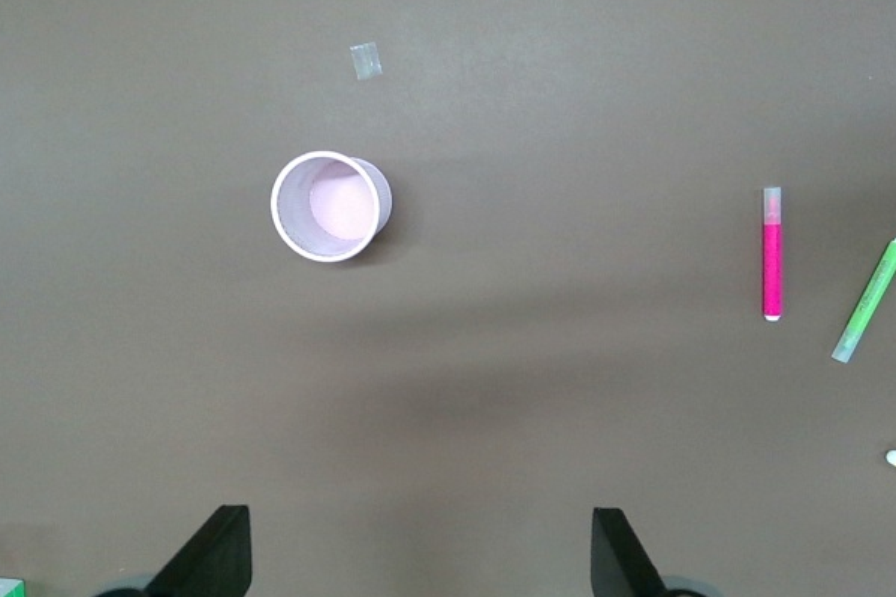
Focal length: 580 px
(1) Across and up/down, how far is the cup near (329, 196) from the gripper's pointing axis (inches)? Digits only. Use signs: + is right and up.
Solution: -4.6, 5.0
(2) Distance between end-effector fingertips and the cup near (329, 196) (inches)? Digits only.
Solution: 17.5
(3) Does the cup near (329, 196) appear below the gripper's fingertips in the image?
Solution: no
